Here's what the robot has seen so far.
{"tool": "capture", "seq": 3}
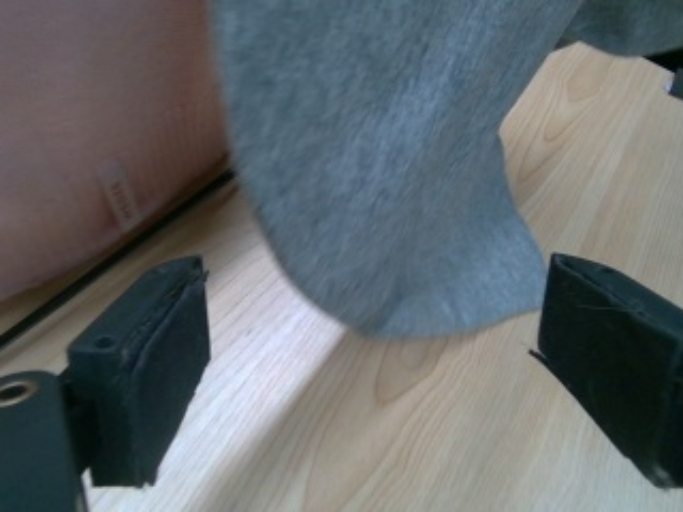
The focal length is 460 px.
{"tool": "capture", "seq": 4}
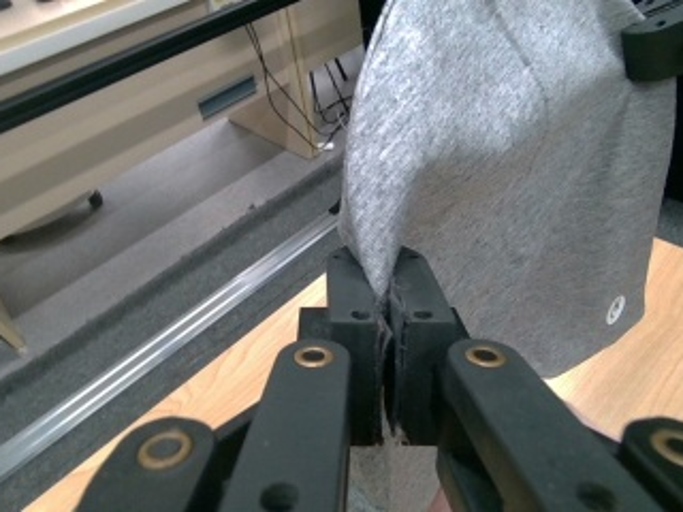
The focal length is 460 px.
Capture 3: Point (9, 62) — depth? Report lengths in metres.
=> roughly 0.119 metres
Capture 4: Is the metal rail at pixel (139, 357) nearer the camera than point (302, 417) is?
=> nope
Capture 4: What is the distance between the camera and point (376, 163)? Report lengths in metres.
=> roughly 0.097 metres
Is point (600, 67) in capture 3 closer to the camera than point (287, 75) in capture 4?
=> yep
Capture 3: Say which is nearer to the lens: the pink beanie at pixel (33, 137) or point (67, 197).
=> the pink beanie at pixel (33, 137)
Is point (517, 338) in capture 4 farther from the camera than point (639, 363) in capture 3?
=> yep
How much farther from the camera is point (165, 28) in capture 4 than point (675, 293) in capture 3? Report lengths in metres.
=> 0.905 metres
